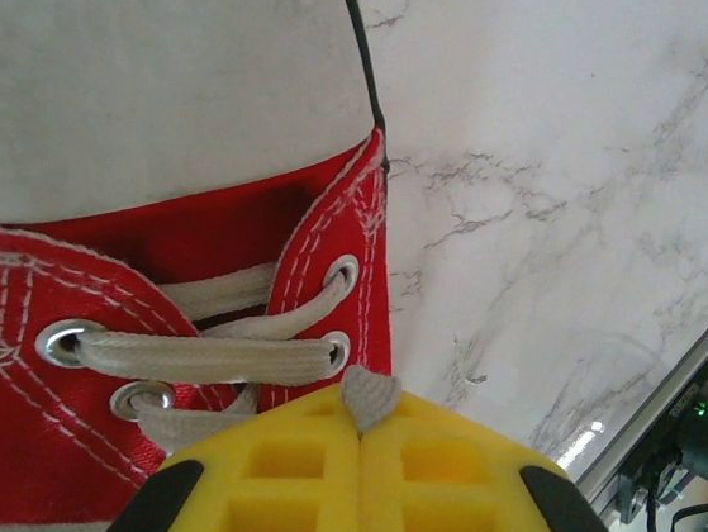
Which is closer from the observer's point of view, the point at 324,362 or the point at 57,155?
the point at 57,155

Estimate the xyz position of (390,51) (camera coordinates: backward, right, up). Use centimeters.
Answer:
(-13.3, 1.0, 5.8)

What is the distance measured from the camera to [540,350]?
23.8cm

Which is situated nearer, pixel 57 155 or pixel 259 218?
pixel 57 155

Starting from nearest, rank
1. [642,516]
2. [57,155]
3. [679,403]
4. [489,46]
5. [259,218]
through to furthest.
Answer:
1. [57,155]
2. [259,218]
3. [489,46]
4. [679,403]
5. [642,516]

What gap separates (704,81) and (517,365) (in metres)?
0.193

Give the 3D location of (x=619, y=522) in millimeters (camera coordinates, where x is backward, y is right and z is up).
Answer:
(-415, 223, -215)

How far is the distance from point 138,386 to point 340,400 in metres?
0.032

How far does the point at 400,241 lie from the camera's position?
0.157 metres

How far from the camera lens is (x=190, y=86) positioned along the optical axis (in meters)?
0.062

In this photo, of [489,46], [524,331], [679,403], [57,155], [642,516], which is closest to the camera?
[57,155]

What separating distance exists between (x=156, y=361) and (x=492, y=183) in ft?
0.453

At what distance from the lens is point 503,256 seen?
0.640ft

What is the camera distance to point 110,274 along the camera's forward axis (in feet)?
0.216

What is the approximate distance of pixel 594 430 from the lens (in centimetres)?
31.9

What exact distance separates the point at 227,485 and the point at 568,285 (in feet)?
0.697

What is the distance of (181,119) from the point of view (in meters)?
0.063

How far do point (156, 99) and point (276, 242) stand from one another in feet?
0.101

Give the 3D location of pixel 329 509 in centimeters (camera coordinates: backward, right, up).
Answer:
(-5.7, -0.3, -2.8)

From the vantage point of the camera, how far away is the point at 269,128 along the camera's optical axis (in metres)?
0.070

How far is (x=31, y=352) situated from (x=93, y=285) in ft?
0.047

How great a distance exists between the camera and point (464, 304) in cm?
18.9

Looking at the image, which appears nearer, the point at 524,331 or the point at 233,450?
the point at 233,450
